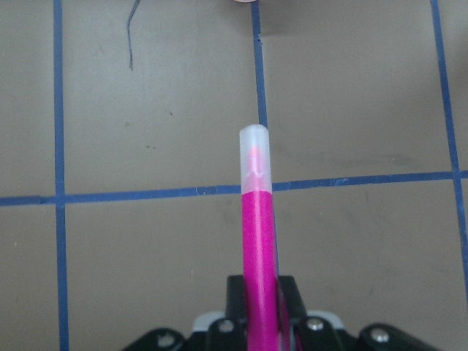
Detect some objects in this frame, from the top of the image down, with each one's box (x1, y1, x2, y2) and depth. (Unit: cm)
- blue thread: [53, 0, 69, 351], 40.3 cm
- blue thread: [251, 1, 268, 128], 41.6 cm

